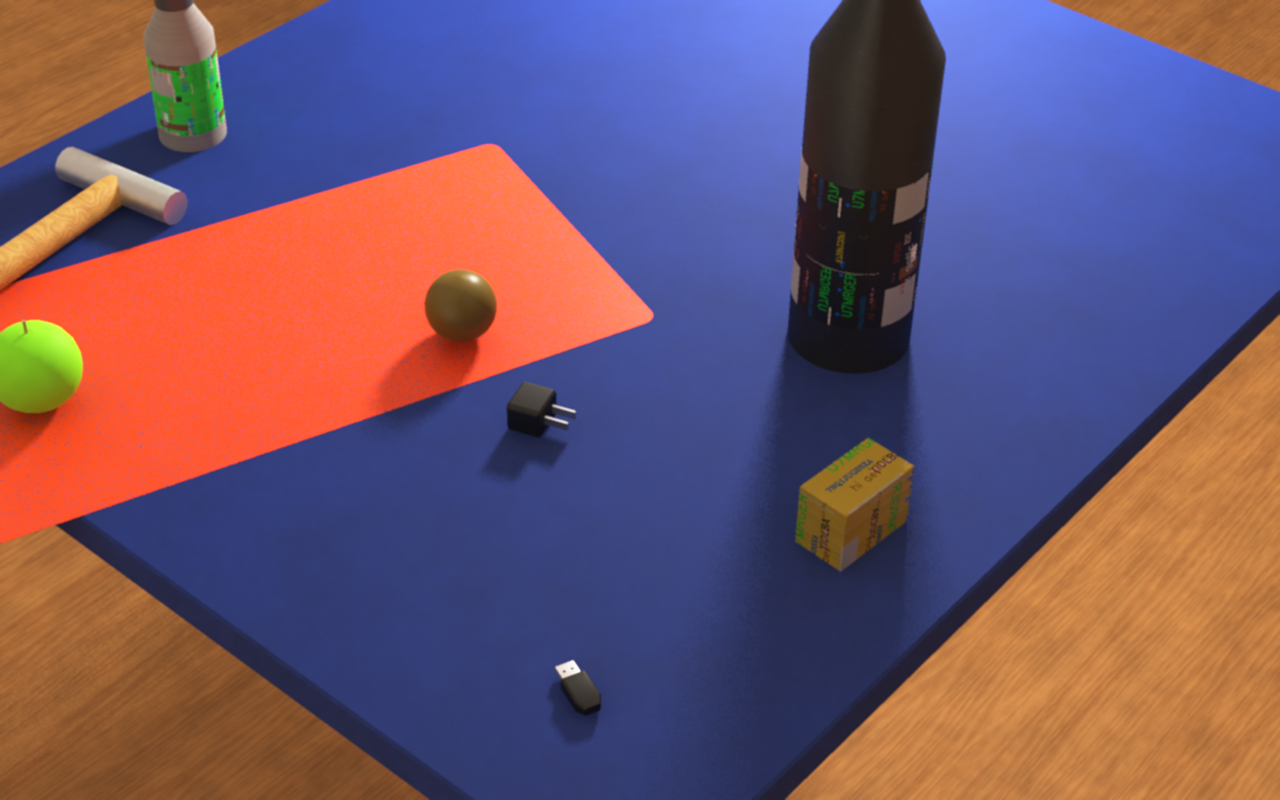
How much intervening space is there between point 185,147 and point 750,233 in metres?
0.457

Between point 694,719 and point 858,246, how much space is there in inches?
14.03

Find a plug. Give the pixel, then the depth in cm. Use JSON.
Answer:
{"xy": [579, 689], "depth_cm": 122.7}

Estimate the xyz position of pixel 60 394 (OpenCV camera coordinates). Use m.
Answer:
(-0.388, -0.004, 1.400)

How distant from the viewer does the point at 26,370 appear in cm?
138.2

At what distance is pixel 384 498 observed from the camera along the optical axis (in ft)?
4.474

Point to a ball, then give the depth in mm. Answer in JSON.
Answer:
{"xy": [460, 305], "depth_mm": 1453}

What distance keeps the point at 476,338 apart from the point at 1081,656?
130.9cm

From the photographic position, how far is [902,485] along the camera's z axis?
1324 millimetres

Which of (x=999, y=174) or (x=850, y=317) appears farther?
(x=999, y=174)

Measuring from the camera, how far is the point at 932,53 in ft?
4.363

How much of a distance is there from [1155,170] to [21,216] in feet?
2.911

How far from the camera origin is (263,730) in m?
2.443

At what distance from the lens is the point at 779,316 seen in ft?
4.978

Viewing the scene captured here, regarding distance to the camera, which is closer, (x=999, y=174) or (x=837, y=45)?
(x=837, y=45)

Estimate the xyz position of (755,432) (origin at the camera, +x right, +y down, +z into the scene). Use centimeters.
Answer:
(7.8, 2.2, 141.9)

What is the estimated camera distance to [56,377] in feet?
4.566

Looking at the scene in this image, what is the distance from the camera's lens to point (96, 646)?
2540mm

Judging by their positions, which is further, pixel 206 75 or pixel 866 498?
pixel 206 75
